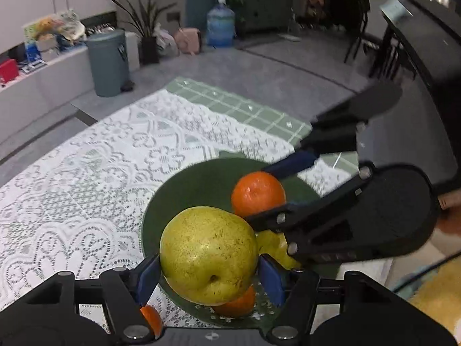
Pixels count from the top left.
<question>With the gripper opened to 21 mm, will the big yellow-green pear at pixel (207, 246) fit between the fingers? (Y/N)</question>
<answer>N</answer>
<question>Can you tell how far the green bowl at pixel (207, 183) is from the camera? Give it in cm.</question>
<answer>30.3</answer>
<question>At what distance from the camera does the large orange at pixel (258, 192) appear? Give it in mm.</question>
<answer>194</answer>
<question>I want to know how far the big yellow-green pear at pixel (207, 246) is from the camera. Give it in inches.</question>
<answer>4.9</answer>
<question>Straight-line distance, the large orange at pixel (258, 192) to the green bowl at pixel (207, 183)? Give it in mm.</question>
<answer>118</answer>
